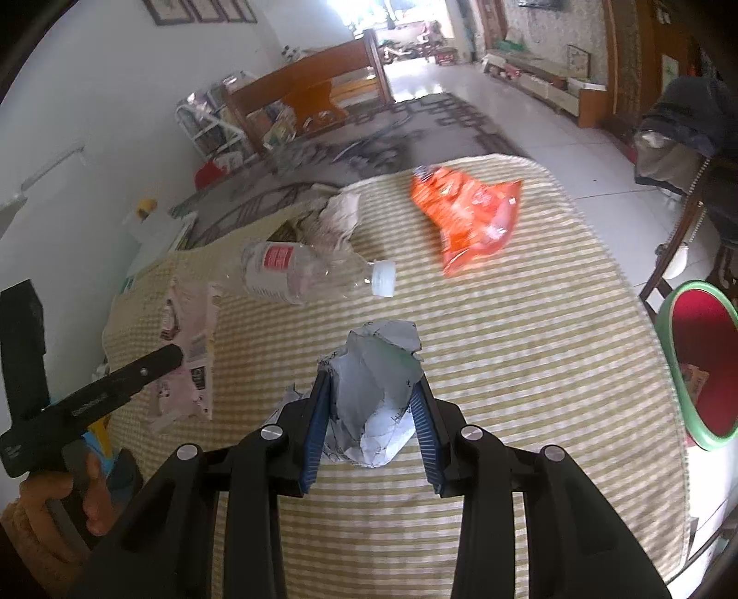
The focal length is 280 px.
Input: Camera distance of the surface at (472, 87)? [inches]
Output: 90.5 inches
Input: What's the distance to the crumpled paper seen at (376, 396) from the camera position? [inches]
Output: 4.0 inches
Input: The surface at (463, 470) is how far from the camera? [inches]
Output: 2.5 inches
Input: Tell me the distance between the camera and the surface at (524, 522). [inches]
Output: 5.0 inches
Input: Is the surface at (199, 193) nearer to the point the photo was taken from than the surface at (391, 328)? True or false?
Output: false
